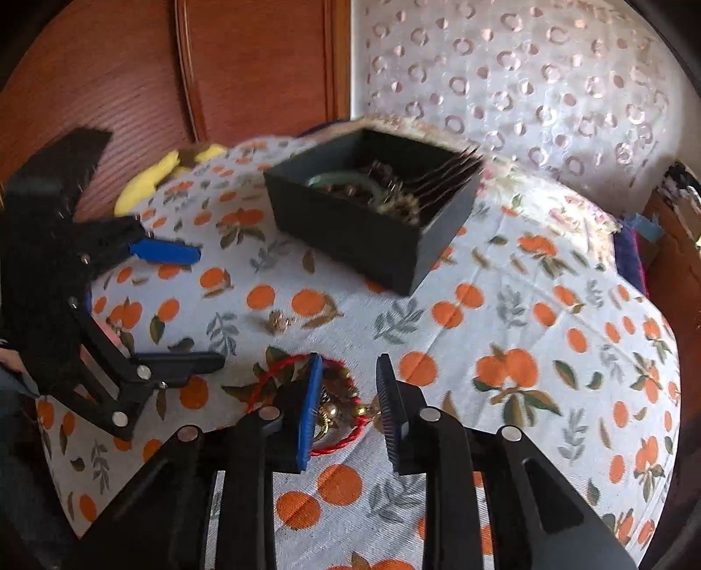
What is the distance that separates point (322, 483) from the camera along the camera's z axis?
4.14 inches

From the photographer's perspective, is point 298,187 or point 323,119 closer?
point 298,187

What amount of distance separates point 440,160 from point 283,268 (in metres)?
0.161

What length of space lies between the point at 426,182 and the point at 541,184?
107.7cm

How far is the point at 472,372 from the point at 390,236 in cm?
8.9

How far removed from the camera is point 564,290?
0.172 metres

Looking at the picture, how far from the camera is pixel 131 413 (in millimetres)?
84

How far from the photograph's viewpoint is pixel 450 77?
4.379ft

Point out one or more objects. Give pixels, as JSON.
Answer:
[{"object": "bracelet", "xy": [270, 373]}]

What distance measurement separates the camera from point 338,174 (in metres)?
0.220

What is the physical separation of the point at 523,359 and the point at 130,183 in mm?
689

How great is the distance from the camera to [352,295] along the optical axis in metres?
0.175

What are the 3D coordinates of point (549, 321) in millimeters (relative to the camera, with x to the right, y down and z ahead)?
(145, 19, 156)

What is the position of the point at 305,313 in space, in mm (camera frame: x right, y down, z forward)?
(-27, 11, 167)

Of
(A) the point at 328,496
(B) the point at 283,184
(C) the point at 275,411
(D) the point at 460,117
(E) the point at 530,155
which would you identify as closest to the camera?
(C) the point at 275,411

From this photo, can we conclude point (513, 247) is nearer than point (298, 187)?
No

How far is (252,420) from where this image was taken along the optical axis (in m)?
0.070

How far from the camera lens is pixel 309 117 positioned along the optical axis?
1045 millimetres
